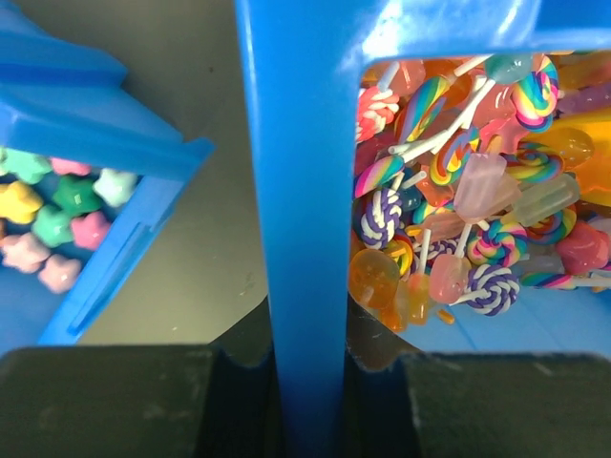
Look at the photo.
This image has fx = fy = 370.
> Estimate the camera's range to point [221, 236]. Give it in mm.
Approximately 224 millimeters.
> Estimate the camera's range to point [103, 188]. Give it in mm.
Approximately 195 millimeters.
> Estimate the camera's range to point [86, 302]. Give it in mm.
Approximately 178 millimeters.
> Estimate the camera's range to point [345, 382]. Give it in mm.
Approximately 69 millimeters.
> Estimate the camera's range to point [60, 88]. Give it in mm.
Approximately 141 millimeters.
